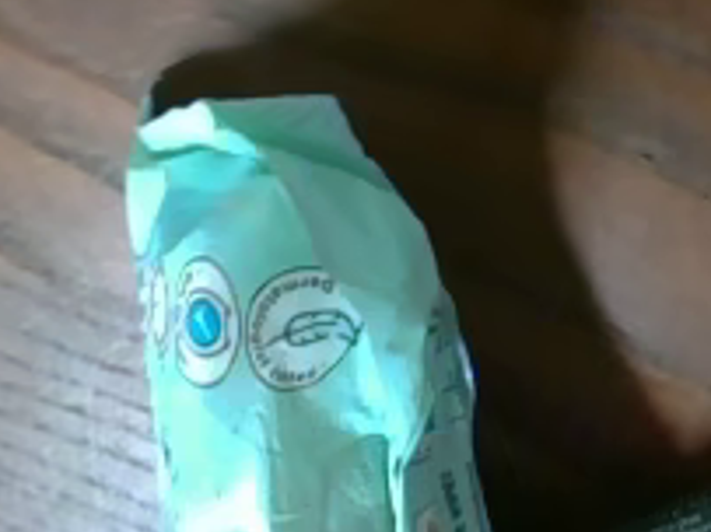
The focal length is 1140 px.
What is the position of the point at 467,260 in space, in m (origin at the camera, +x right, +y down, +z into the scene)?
(0.016, -0.001, 0.167)

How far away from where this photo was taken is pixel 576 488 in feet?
0.57

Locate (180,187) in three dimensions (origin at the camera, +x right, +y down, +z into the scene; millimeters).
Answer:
(-22, -10, 142)

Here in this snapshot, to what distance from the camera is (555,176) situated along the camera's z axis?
161mm

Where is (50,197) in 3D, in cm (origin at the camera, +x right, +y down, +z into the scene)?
(-4.8, -1.1, 18.1)

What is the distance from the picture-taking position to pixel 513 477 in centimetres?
17.6

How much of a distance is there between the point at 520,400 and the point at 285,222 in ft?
0.18

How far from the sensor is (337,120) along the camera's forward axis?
0.486 feet

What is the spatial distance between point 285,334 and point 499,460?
0.06 metres

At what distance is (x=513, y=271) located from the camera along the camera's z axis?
166 millimetres

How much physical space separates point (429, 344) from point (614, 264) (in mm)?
37

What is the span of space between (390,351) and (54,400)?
80 mm

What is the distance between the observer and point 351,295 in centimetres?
13.4

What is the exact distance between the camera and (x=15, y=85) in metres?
0.18

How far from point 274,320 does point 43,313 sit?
6.8 cm

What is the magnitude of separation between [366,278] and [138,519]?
0.269 feet

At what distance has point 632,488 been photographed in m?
0.17

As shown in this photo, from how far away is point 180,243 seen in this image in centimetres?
13.9
